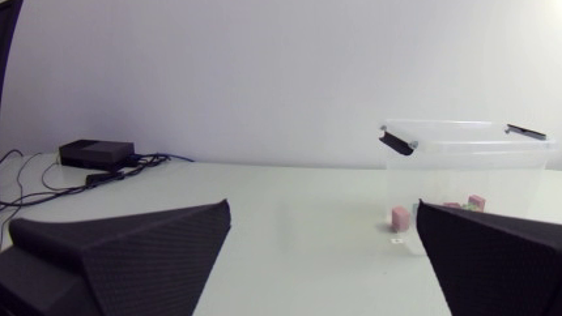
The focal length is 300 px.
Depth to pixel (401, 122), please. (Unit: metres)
It's about 0.486 m away.

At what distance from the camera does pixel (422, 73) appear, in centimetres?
About 71.3 cm from the camera.

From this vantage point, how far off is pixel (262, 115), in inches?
The depth is 31.4 in.

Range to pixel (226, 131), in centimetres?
Maybe 82.3 cm.

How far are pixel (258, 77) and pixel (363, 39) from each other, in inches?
Somewhere around 11.8 in.

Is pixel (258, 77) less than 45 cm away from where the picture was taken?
no

